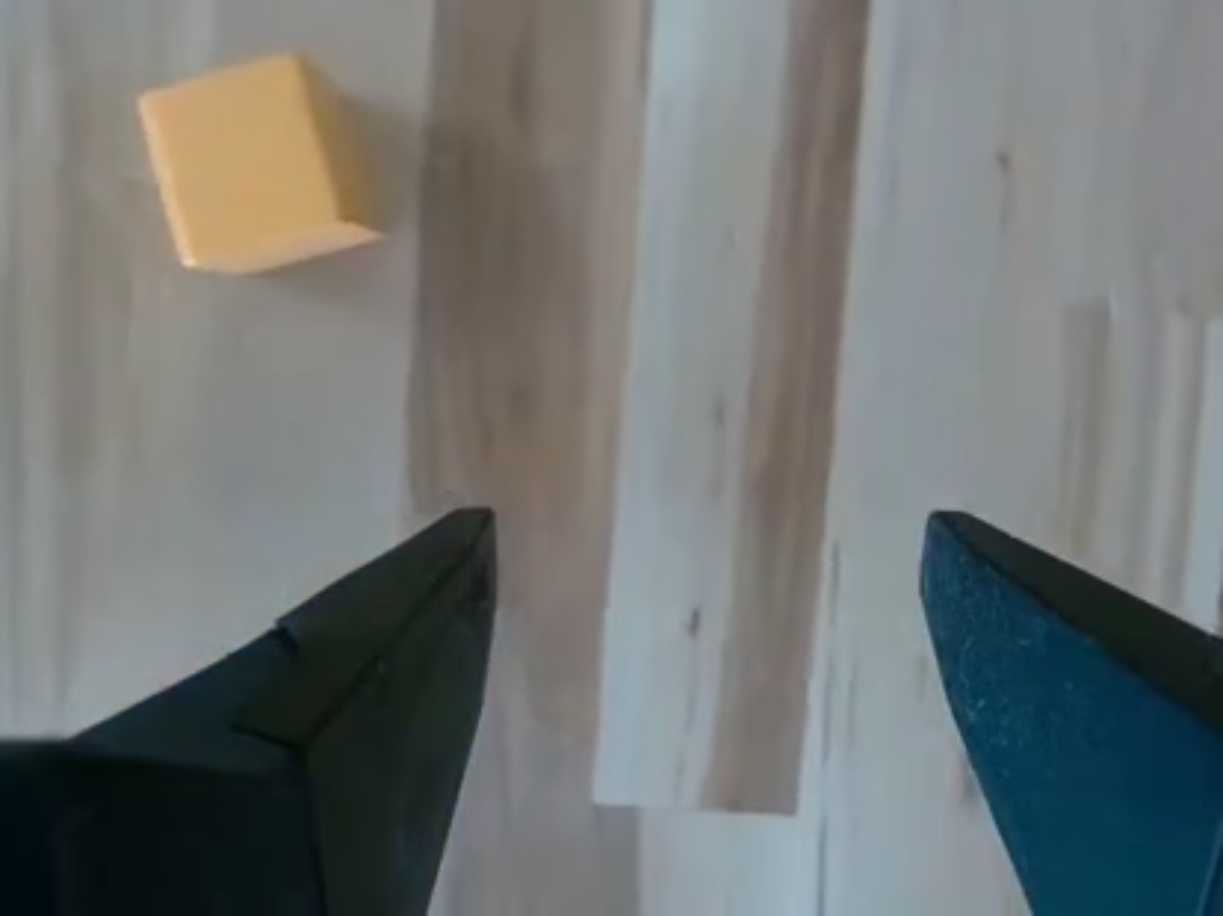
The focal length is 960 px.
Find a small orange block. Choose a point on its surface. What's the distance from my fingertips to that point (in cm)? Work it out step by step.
Where the fingertips would meet: at (728, 560), depth ≈ 11.0 cm
Small orange block: at (249, 128), depth ≈ 16.1 cm
Forward = object depth − fingertip depth = 16.1 − 11.0 = 5.1 cm
Right of the fingertips ≈ -7.6 cm
Down from the fingertips ≈ -6.4 cm
Total distance = √(forward² + right² + down²) = √(5.1² + (-7.6)² + (-6.4)²) = 11.2 cm
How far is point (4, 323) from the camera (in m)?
0.19
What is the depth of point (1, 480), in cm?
19.0
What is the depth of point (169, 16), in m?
0.19
